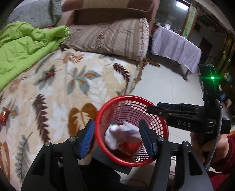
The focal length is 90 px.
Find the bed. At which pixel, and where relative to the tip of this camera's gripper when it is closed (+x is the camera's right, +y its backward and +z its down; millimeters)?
(58, 82), offset (-214, -151, -92)

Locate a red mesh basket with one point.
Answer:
(103, 112)

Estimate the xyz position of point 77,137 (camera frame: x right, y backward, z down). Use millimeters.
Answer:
(-41, -81, 40)

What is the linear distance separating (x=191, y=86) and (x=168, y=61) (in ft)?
2.81

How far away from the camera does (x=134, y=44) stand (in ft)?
1.32

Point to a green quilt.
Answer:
(25, 47)

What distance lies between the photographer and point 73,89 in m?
0.27

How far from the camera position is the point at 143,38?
0.40m

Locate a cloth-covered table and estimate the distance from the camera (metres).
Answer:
(176, 48), 1.214 metres

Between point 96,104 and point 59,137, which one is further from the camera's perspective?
point 96,104

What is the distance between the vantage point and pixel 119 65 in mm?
413

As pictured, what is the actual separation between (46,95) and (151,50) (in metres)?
1.78

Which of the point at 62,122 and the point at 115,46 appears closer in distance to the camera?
the point at 62,122

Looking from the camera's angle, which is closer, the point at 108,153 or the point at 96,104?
the point at 108,153

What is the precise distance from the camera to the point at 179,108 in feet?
0.57

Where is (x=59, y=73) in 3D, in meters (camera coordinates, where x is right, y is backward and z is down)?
(-0.245, -0.321, -0.104)

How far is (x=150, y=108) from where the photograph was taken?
0.595 ft

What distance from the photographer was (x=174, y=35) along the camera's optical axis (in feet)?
3.50

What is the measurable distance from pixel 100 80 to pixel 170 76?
1475 mm

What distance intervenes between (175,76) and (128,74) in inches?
58.87

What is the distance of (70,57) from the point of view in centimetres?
38.4
